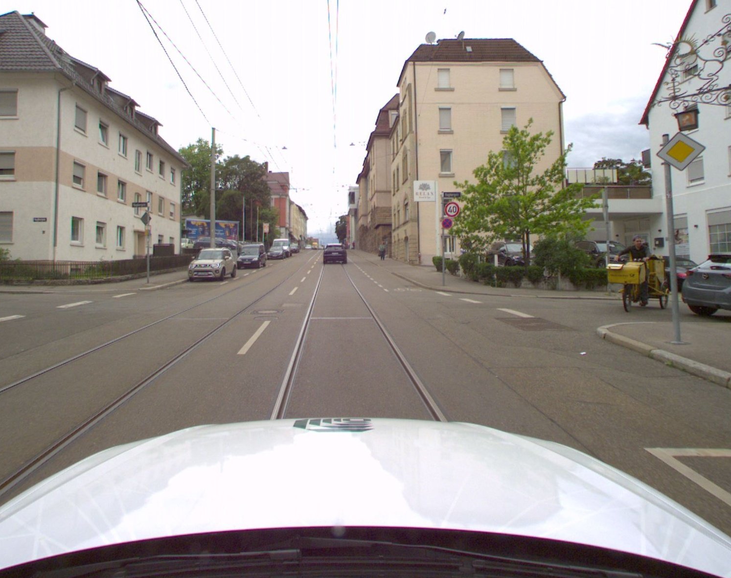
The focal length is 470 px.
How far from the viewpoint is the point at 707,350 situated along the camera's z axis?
6.68m

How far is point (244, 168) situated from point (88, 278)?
53.9 meters

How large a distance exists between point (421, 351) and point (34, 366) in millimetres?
5128

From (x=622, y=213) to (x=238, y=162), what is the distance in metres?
55.0

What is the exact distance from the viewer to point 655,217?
94.9 ft

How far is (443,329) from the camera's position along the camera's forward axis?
8599 mm

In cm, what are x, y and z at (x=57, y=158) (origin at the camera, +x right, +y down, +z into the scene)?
(-1465, -607, 2079)

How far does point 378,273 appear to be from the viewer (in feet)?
91.0

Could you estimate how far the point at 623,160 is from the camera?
53.9 meters

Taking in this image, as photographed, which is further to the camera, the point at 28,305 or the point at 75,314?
the point at 28,305

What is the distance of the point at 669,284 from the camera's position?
40.7ft

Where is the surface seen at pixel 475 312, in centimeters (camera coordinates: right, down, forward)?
(242, 47, 1106)

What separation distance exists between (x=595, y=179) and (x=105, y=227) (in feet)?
100

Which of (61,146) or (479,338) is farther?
(61,146)

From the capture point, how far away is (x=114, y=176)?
26.8 meters

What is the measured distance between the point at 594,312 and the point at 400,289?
7.59 metres

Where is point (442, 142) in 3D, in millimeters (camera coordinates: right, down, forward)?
(5577, -10770, 34848)

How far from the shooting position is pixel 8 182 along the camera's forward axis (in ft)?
66.4

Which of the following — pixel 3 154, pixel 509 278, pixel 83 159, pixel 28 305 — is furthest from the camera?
pixel 83 159

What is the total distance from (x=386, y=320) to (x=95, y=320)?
19.7 ft

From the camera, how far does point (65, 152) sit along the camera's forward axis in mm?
21556

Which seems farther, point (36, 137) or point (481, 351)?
point (36, 137)

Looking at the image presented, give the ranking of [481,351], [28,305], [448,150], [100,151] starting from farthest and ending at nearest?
[448,150], [100,151], [28,305], [481,351]
